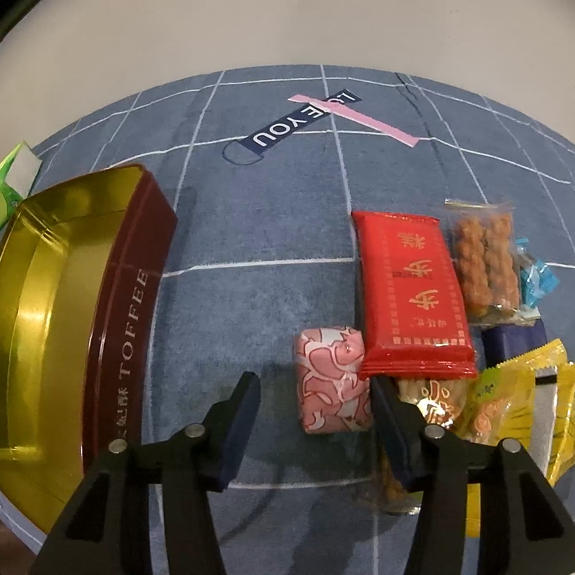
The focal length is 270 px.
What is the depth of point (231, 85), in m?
0.226
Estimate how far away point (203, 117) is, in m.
0.204
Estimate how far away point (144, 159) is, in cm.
18.6
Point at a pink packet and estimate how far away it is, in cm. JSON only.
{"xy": [335, 381], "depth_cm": 11.5}
